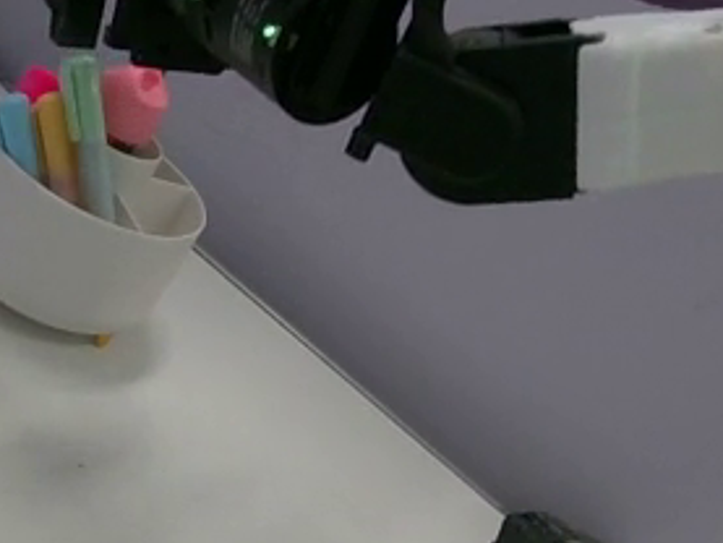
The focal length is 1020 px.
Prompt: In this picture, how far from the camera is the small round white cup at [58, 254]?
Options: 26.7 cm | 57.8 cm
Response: 57.8 cm

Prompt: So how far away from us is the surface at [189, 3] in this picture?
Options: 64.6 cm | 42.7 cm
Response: 42.7 cm

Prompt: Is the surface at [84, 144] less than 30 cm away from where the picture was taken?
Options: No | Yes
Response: No

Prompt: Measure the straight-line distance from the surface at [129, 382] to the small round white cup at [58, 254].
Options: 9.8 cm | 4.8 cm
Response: 9.8 cm

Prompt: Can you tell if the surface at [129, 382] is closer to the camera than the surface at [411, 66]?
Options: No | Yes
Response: No

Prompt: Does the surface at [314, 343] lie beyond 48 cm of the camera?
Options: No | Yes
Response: Yes

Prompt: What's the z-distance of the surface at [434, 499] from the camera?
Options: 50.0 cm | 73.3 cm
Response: 73.3 cm

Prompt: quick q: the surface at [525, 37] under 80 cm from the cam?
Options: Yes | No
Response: Yes

